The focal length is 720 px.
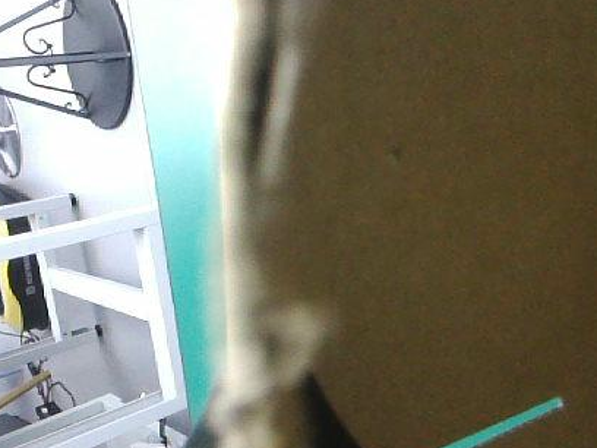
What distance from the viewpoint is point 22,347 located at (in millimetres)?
2816

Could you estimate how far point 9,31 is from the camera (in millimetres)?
2616

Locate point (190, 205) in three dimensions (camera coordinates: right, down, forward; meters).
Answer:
(-0.077, -0.013, 0.513)

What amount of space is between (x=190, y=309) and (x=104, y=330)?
2.389 m

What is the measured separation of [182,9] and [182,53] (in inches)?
1.10

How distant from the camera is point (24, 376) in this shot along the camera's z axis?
3.762m

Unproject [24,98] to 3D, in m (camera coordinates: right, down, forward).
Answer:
(-0.916, -0.418, 2.393)

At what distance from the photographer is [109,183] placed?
255.3cm

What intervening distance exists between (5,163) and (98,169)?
40.55 inches

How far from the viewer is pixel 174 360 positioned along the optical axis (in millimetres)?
2087

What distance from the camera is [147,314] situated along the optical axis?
213.5cm

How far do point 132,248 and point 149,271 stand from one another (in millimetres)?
402

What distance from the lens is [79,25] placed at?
95.11 inches

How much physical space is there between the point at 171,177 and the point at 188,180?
2.2 centimetres

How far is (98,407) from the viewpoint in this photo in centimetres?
255.8

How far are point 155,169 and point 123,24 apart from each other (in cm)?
180.2

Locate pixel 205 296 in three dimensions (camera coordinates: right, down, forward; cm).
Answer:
(-6.8, 5.3, 52.7)

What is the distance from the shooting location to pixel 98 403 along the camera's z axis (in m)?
2.593
